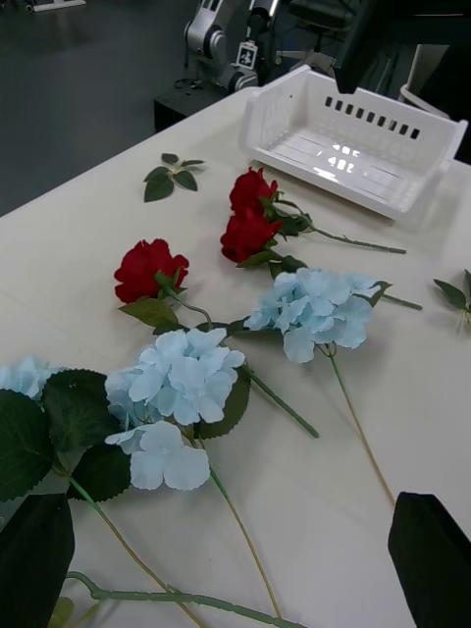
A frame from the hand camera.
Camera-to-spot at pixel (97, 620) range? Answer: About 11.6 inches
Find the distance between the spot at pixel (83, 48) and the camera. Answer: About 131.8 inches
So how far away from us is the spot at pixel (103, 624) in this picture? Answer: About 11.6 inches
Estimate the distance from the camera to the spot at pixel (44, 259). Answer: About 20.9 inches
